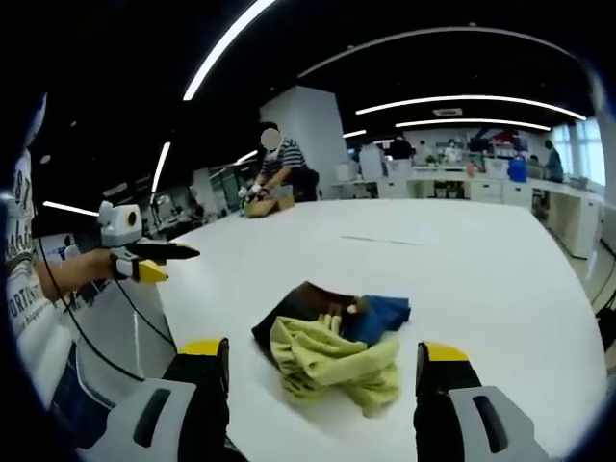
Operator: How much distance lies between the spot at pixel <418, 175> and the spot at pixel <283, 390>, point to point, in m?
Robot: 2.628
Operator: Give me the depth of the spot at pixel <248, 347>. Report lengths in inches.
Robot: 10.9
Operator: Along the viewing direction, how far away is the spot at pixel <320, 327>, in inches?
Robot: 8.2
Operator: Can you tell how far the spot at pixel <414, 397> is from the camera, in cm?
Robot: 15.3
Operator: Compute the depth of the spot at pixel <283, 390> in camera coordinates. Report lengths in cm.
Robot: 19.9
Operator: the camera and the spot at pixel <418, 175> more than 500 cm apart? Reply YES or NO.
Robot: NO
